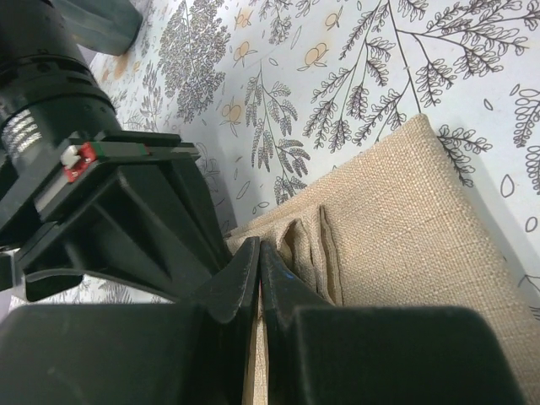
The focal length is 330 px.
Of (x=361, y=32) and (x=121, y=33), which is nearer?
(x=361, y=32)

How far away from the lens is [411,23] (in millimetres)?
137

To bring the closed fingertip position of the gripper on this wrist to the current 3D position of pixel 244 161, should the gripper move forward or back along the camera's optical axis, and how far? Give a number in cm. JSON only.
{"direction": "forward", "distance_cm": 4.3}

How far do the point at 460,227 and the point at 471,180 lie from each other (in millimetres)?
18

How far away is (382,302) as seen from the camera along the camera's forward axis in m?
0.116

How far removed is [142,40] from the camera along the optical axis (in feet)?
1.211

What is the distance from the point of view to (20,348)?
3.0 cm

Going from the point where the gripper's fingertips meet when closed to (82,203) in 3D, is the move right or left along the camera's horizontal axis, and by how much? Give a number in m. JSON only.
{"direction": "left", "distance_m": 0.077}

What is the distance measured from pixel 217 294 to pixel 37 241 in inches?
4.82

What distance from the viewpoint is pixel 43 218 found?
145 millimetres

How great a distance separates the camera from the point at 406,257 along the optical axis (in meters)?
0.112

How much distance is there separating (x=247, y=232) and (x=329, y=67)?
0.091m

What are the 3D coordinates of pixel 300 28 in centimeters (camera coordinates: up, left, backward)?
(10.0, -2.1, -18.6)

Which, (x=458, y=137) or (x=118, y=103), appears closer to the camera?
(x=458, y=137)

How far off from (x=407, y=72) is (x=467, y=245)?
74 mm

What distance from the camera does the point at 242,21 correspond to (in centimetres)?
23.0

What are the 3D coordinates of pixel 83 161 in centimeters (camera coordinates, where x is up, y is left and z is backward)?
(1.7, 7.1, -13.0)

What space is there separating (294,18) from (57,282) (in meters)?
0.227

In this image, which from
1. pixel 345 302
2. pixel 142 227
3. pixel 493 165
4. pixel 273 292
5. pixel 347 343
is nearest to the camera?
pixel 347 343

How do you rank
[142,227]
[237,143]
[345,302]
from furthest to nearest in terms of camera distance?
[237,143]
[142,227]
[345,302]

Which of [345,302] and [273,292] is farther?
[345,302]

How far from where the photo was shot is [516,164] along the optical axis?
10.0 cm

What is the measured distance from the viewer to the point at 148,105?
312mm

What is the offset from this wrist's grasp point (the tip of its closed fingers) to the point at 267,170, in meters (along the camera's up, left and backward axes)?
(0.036, -0.003, -0.028)

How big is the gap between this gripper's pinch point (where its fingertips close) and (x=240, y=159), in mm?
65

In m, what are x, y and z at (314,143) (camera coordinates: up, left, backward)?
(0.030, -0.024, -0.159)

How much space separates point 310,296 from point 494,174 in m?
0.073
